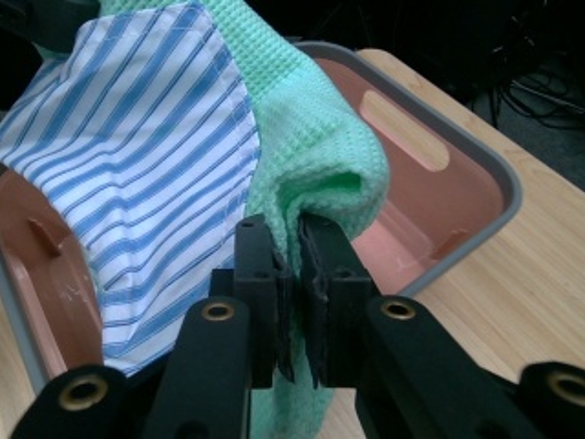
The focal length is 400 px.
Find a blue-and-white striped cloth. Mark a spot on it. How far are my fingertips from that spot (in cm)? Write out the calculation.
Where the fingertips would meet: pixel (283, 242), depth ≈ 11.2 cm
Blue-and-white striped cloth: pixel (127, 132), depth ≈ 13.3 cm
Forward = object depth - fingertip depth = 13.3 - 11.2 = 2.1 cm
Right of the fingertips ≈ -5.0 cm
Down from the fingertips ≈ -3.5 cm
Straight-line distance = √(forward² + right² + down²) = √(2.1² + (-5.0)² + (-3.5)²) = 6.5 cm
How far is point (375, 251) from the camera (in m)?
0.296
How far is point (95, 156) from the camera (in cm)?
13.0
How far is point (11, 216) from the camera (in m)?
0.242
